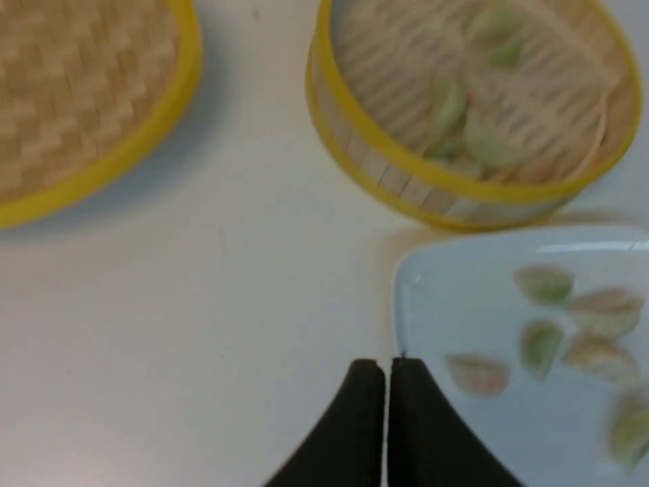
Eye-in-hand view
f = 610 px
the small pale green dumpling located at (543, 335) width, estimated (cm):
2.8
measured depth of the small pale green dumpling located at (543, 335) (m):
0.441
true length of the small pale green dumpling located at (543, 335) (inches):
1.6
